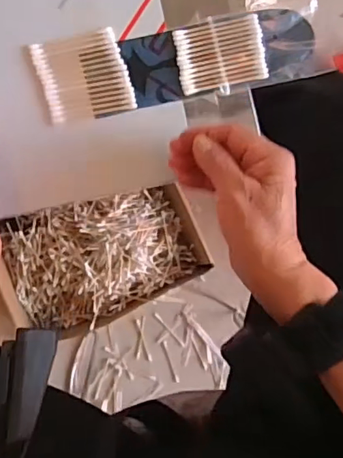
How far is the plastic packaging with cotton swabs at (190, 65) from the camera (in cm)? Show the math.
Edge pixels: (40, 87), (314, 33)
Actual span ≈ 23.6 cm
Span in the image = √((314 - 40)² + (87 - 33)²) = 279 px
Focal length ≈ 510 px
Distance from the camera = focal length × actual span / span in the image = 510 × 23.6 / 279 = 43.1 cm
